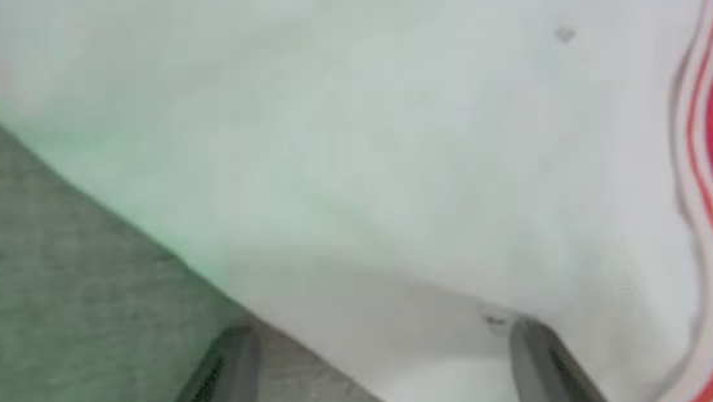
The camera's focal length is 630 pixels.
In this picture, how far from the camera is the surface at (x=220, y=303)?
About 0.106 m.
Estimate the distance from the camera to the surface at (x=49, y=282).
About 0.096 m.
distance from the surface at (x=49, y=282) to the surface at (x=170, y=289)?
About 0.017 m.
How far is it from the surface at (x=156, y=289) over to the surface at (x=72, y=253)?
About 0.013 m.
